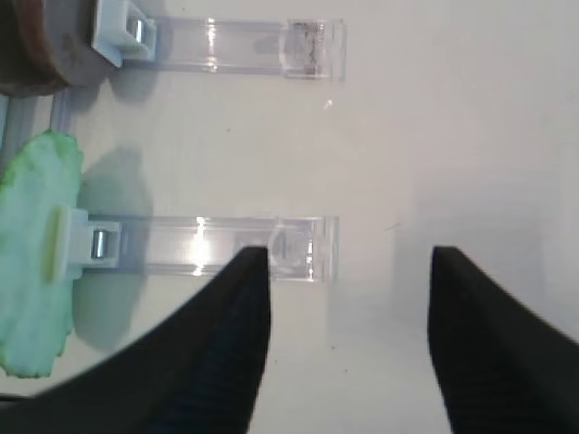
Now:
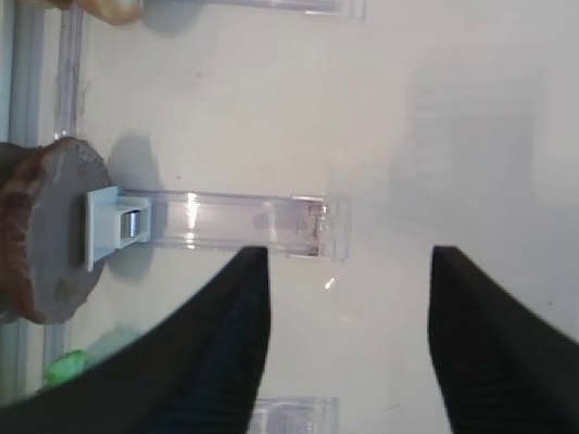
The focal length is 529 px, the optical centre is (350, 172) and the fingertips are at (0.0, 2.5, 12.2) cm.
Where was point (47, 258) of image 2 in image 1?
out of view
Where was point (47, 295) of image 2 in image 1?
[55, 33]
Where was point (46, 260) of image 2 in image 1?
out of view
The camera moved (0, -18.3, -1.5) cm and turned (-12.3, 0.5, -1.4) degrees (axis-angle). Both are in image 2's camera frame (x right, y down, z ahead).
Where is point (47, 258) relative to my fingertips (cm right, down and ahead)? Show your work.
Match in image 1: out of view, so can't triangulate
Depth by eye ~ 24.4 cm
Right of the camera ~ -13.8 cm
Down from the camera ~ 3.9 cm
Offset = (right, down, depth) - fingertips = (-13.8, 3.9, 24.4) - (0.0, 2.5, 12.2) = (-13.8, 1.4, 12.2) cm
Is that point where the fingertips would close? no
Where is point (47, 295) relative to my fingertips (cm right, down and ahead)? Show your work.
Match in image 1: (55, 33)
Lens distortion: small
Corrected for the turn = (55, 33) rotated by (12.3, -0.5, 1.4) degrees = (28, -107)
Parallax in y = -107 - 295 = -402 px
Pixels from centre = -107 - 172 = -279 px
Depth = (focal length * move down - pixels from centre * move ahead) / parallax = (529 * (-18.3) - (-279) * (-1.5)) / (-402) = (-9680.7 - 418.5) / (-402) = -10099.2 / (-402) = 25.1 cm
Right of the camera ~ -14.2 cm
Down from the camera ~ 5.8 cm
Offset = (right, down, depth) - fingertips = (-14.2, 5.8, 25.1) - (0.0, 2.5, 12.2) = (-14.2, 3.3, 12.9) cm
Is that point where the fingertips would close? no
